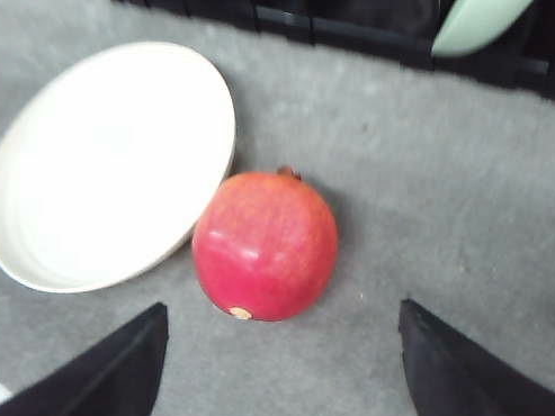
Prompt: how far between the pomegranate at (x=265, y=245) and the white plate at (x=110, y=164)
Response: about 7.8 inches

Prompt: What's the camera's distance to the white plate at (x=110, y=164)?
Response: about 15.3 inches

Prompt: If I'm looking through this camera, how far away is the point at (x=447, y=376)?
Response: about 3.7 inches

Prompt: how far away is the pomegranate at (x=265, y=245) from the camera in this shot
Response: about 9.5 inches

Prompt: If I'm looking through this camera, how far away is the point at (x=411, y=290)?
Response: about 11.0 inches

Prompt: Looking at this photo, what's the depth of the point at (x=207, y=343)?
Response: about 11.9 inches

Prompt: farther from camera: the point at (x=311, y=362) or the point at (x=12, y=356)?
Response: the point at (x=12, y=356)

